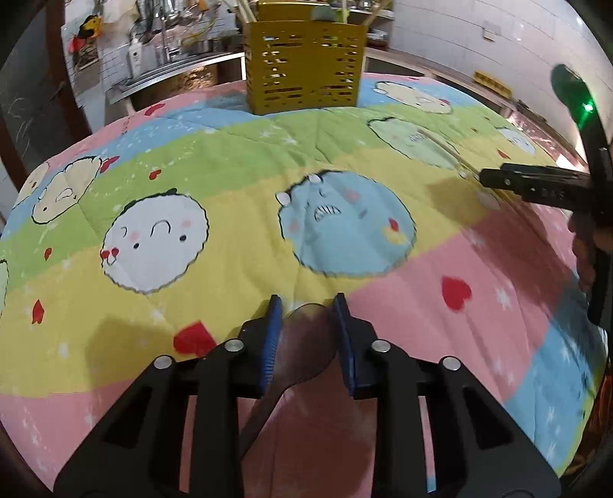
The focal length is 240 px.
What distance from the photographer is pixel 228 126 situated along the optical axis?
0.782 ft

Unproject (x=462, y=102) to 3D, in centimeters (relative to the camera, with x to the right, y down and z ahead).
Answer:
(34.4, -31.1, 36.8)

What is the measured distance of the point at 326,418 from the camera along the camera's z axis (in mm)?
87

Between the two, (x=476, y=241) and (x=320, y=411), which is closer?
(x=320, y=411)

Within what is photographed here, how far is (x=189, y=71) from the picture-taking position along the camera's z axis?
72.6 cm

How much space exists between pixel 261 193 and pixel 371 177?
91mm

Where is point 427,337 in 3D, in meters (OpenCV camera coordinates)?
(0.066, 0.051, 0.110)

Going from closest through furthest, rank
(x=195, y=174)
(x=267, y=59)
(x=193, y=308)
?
1. (x=193, y=308)
2. (x=195, y=174)
3. (x=267, y=59)

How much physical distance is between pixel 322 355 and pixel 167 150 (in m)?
0.245

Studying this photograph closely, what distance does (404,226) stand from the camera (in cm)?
15.6

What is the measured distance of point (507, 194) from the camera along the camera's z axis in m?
0.194

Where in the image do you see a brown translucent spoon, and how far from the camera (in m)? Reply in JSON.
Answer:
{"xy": [302, 344], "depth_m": 0.110}

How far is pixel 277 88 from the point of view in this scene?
248 millimetres

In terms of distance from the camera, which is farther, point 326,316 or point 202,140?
point 202,140

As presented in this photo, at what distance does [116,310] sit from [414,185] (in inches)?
9.58

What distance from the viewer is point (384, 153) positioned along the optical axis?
211 millimetres

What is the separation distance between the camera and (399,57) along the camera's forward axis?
3.448ft

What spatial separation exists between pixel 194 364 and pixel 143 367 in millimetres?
59
